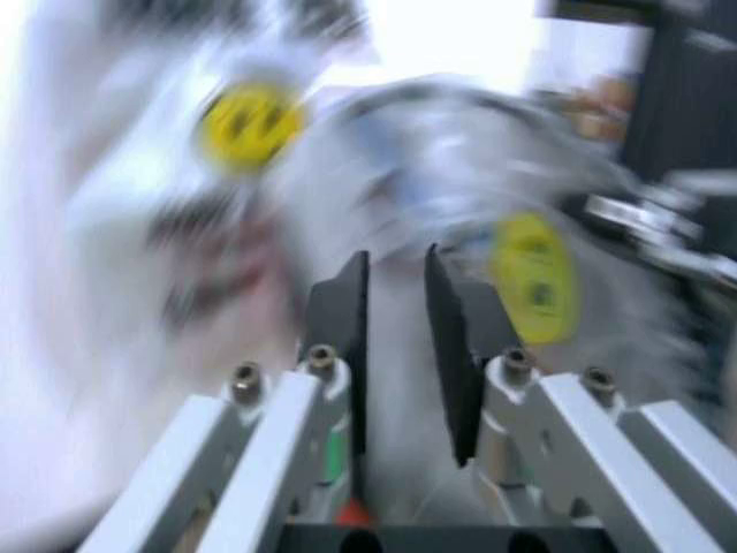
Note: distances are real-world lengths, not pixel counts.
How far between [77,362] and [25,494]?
82 mm

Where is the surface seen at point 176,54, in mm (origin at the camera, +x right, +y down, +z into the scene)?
(-172, -152, 338)

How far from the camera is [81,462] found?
318mm

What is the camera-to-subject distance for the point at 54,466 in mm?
305

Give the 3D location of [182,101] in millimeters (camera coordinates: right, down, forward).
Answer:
(-170, -121, 344)

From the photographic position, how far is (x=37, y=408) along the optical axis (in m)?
0.293

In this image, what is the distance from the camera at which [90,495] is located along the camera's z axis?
0.326 meters

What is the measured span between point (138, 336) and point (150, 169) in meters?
0.114

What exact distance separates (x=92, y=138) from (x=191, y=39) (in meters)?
0.111

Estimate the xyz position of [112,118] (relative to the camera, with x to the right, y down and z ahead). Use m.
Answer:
(-0.210, -0.098, 0.307)

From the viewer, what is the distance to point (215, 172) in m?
0.365

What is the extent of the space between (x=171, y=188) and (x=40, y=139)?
0.094 m

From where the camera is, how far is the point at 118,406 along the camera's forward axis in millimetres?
335

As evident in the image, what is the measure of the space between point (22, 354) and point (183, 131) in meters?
0.184

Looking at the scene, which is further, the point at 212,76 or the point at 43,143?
the point at 212,76

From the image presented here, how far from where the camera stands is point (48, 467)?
302mm

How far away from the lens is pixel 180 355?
1.205 ft

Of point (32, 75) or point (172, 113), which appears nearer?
point (32, 75)

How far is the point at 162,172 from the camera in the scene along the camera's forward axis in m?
0.338

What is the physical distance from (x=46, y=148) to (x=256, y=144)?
6.60 inches
